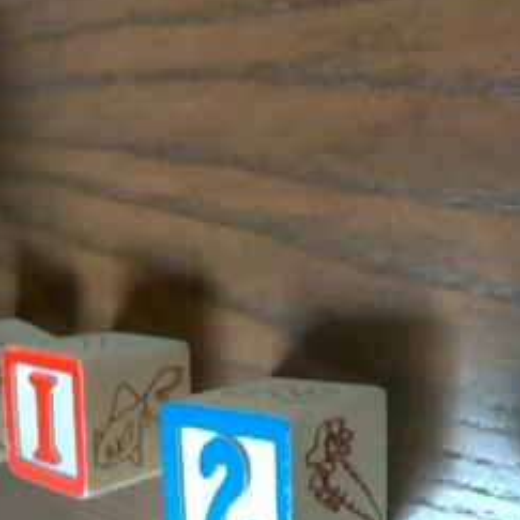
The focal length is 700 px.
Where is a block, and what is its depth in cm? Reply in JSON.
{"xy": [274, 441], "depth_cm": 10.7}
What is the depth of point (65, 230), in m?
0.183
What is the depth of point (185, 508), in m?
0.122
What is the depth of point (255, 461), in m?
0.110
